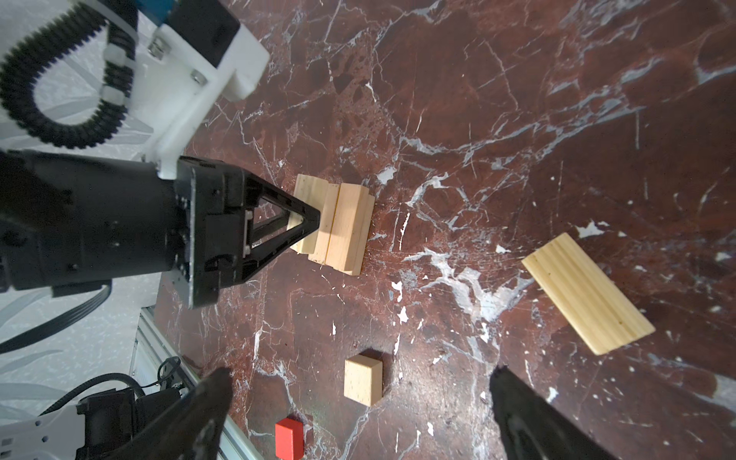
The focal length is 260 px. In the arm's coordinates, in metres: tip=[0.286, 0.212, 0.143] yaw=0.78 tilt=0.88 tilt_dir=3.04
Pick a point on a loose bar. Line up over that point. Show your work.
Loose bar: pixel (587, 292)
Where the gripper would land: (462, 326)
Offset right in the picture ≈ 0.076 m
Offset up in the picture ≈ 0.027 m
Picture right, in the arm's axes = (cos(yaw), sin(yaw)) = (cos(0.78), sin(0.78)) = (0.711, 0.703)
Picture up, in the arm's axes = (-sin(yaw), cos(yaw)) = (-0.703, 0.711)
Move = offset right × picture right + offset up × picture up = 0.076 × (0.711, 0.703) + 0.027 × (-0.703, 0.711) = (0.035, 0.073) m
Target = tip + move = (0.286, 0.212) + (0.035, 0.073) = (0.321, 0.285) m
Distance to move = √(0.035² + 0.073²) = 0.081 m
Lined up before moving (within 0.02 m)? 0.081 ≥ 0.02, so no
